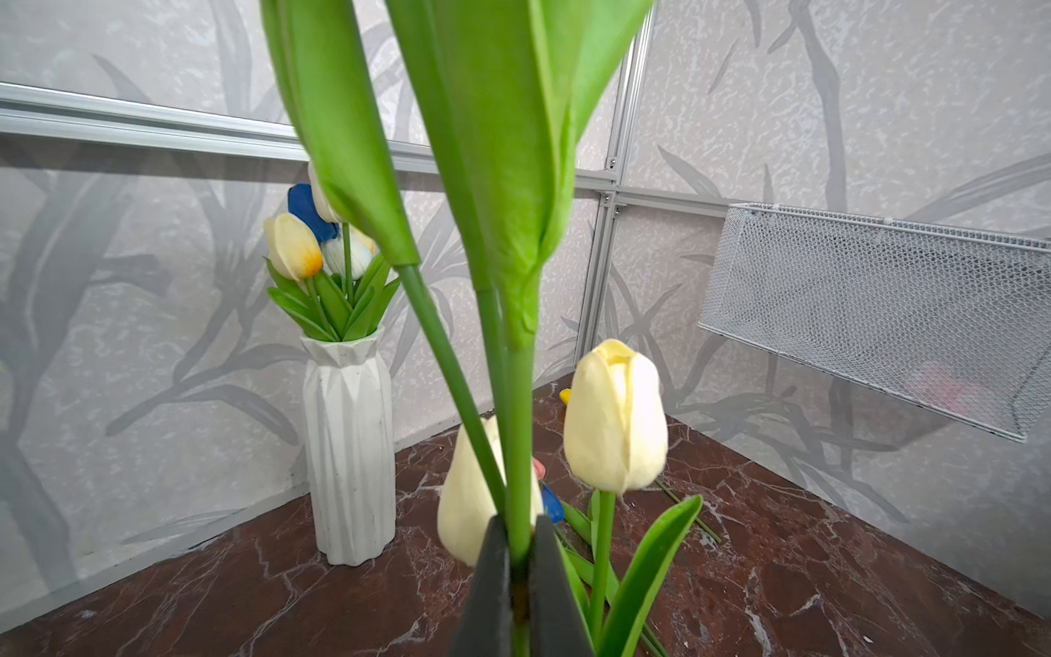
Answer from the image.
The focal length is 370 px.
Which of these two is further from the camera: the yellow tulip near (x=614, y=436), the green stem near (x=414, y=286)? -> The yellow tulip
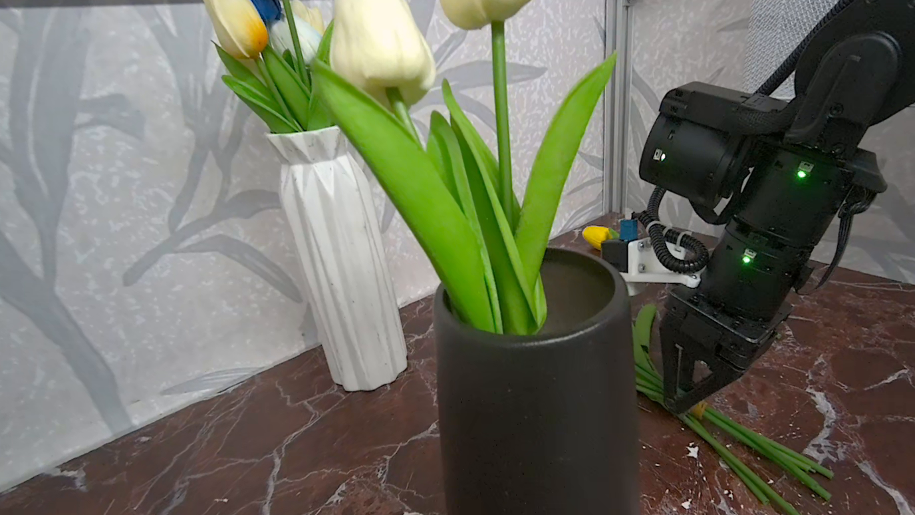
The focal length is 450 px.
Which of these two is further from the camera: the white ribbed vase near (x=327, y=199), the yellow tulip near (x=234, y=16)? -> The white ribbed vase
